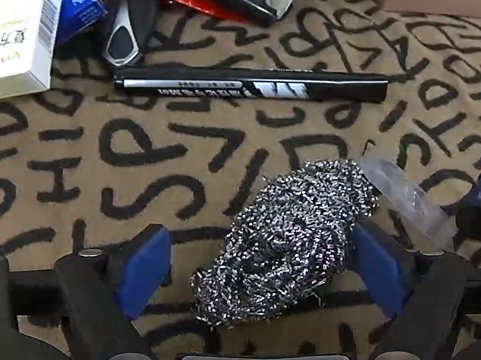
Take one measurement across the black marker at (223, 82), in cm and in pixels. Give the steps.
Physical size ≈ 14.6 cm
Edges: (114, 78), (387, 89)
Size in pixels = √((387 − 114)² + (89 − 78)²) = 273 px
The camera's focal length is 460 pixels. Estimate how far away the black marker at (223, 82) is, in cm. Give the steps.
Distance = focal length × physical size / size in pixels = 460 × 14.6 / 273 = 24.6 cm
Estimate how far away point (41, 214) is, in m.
0.174
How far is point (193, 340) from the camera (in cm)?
14.6
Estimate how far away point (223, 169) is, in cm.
20.6
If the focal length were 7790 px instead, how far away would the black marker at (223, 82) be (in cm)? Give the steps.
Distance = focal length × physical size / size in pixels = 7790 × 14.6 / 273 = 416.6 cm
